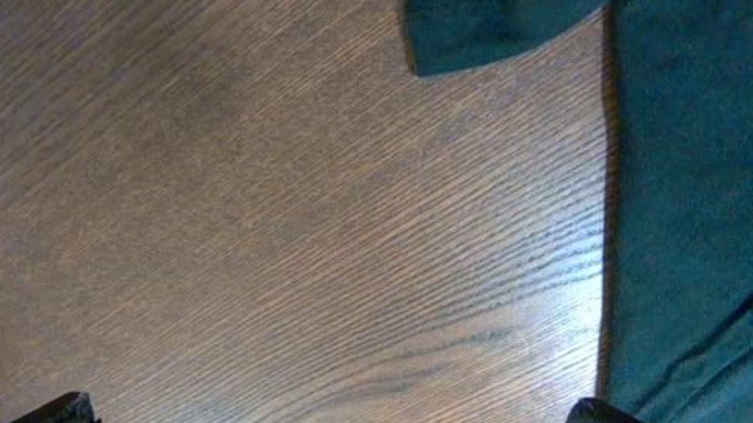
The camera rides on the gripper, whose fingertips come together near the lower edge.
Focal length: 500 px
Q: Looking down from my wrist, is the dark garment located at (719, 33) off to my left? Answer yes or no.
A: no
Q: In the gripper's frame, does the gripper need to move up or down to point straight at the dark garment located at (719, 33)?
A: up
